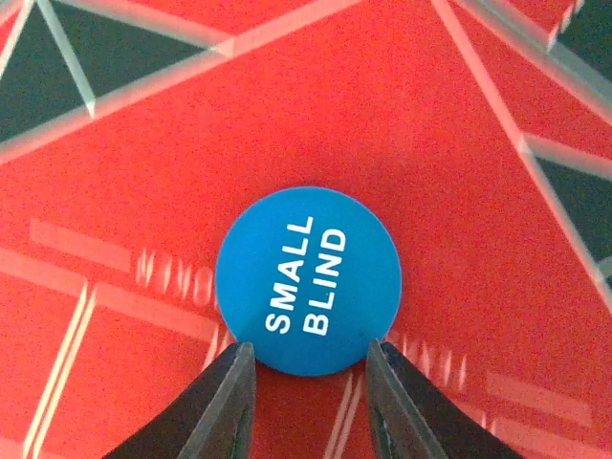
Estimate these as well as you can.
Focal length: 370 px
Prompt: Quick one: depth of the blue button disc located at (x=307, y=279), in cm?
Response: 9.4 centimetres

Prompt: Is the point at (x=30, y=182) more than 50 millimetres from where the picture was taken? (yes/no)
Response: yes

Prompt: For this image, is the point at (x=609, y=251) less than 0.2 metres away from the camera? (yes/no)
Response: yes

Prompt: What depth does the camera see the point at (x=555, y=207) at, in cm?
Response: 10.3 centimetres

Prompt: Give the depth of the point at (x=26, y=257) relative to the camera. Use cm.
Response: 10.0 centimetres

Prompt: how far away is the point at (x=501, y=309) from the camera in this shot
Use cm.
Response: 10.1 centimetres

